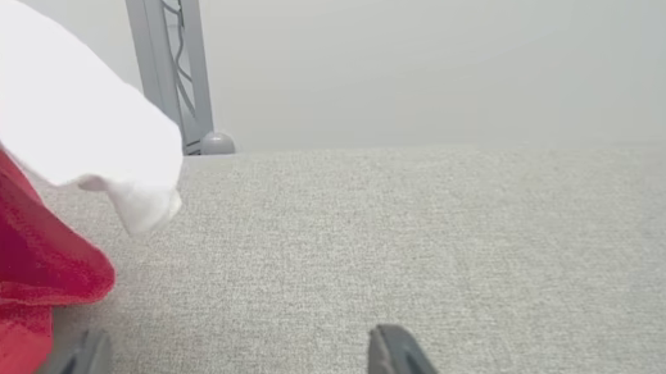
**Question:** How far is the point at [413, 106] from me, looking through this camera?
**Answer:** Roughly 28.0 inches.

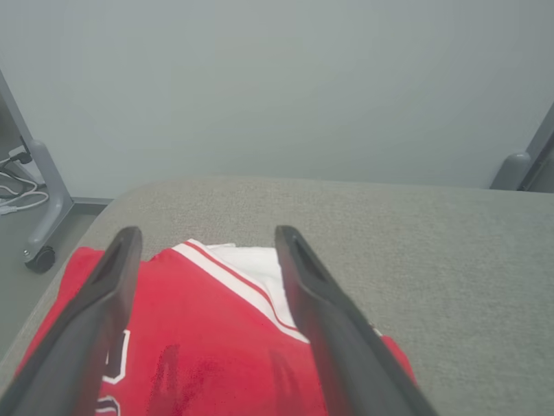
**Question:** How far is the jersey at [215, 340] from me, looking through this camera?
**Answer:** Roughly 5.9 inches.

